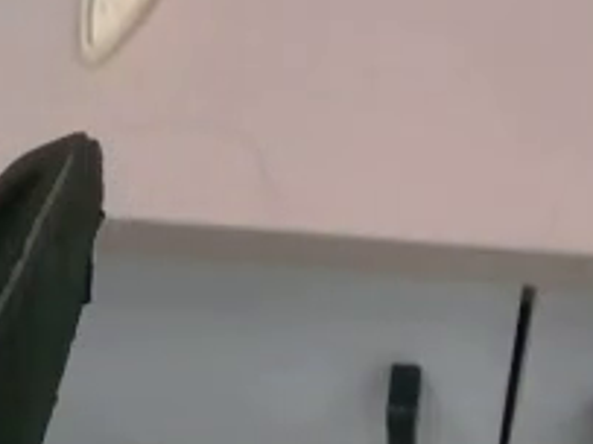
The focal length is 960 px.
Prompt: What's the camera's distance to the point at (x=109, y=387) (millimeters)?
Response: 420 mm

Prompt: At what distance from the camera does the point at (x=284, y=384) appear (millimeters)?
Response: 396 mm

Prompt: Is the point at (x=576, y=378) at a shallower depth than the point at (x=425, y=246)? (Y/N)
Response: N

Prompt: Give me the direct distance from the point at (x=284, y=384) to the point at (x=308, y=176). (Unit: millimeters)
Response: 136 mm

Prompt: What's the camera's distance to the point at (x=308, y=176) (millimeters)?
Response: 286 mm

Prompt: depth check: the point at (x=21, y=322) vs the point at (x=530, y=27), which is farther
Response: the point at (x=530, y=27)

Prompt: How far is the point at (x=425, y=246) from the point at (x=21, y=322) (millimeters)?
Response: 183 mm

